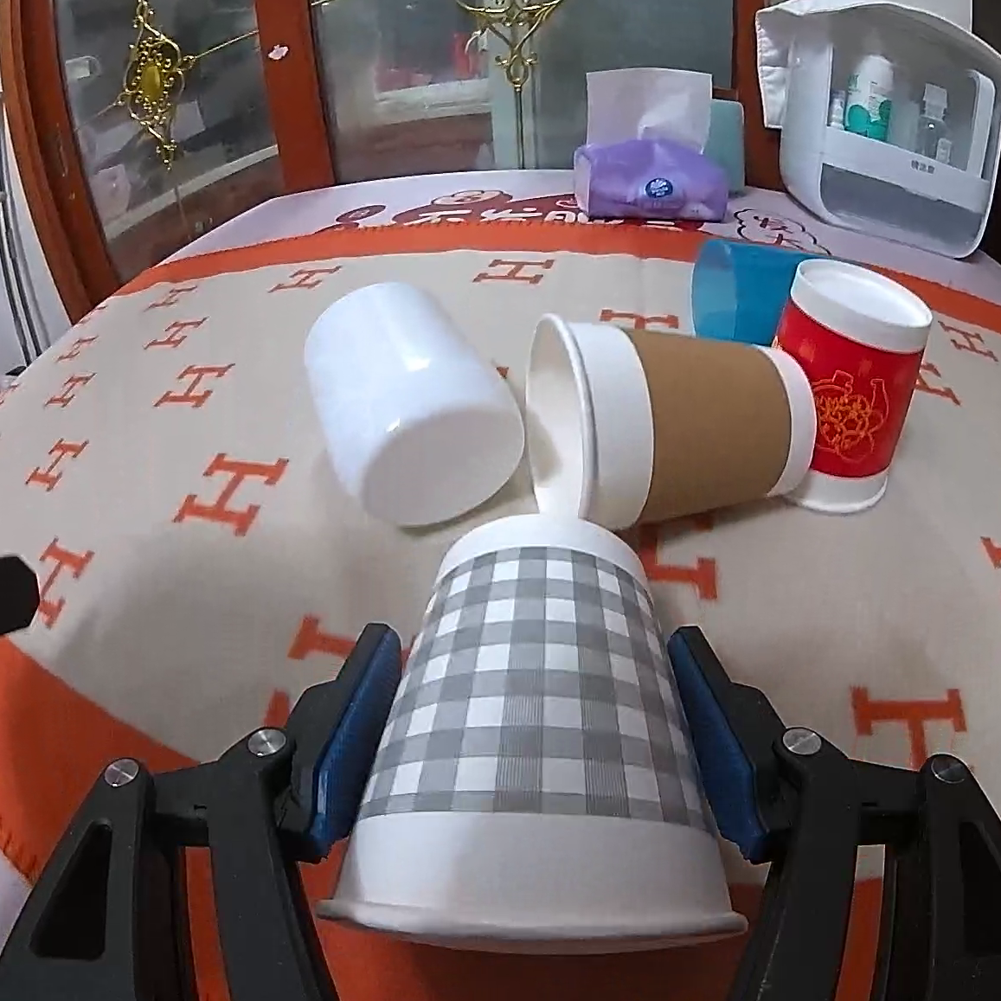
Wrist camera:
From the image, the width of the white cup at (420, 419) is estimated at 6.0cm.
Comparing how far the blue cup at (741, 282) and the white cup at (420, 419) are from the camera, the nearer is the white cup.
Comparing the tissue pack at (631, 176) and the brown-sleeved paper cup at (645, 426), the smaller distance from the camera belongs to the brown-sleeved paper cup.
